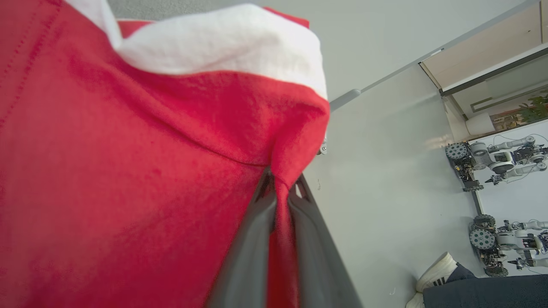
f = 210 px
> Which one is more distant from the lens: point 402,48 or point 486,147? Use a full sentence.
Of the pair point 402,48 and point 486,147, the one farther out is point 486,147.
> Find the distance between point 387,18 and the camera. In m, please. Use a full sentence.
The z-distance from the camera to point 387,18 is 0.52 m.
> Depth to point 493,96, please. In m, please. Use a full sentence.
Point 493,96 appears at a camera distance of 3.38 m.
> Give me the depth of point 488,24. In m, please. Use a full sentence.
The scene depth at point 488,24 is 0.49 m.
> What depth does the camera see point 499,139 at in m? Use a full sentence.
Point 499,139 has a depth from the camera of 2.45 m.
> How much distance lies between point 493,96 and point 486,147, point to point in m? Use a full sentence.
From point 493,96 to point 486,147 it is 1.89 m.
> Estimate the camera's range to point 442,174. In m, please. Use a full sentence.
The depth of point 442,174 is 2.23 m.
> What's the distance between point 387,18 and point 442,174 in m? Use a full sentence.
distance from point 387,18 to point 442,174 is roughly 2.38 m
